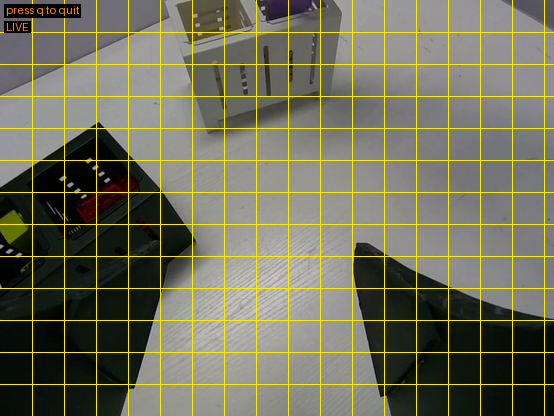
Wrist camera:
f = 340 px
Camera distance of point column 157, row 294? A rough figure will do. Somewhere near 14 cm.
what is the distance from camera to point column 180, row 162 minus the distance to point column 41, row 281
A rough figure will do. Something like 20 cm.
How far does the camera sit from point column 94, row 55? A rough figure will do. Around 56 cm.
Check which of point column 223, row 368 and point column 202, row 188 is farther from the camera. Point column 202, row 188 is farther.
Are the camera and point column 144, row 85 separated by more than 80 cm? no
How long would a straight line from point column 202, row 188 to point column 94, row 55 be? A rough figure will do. ~33 cm
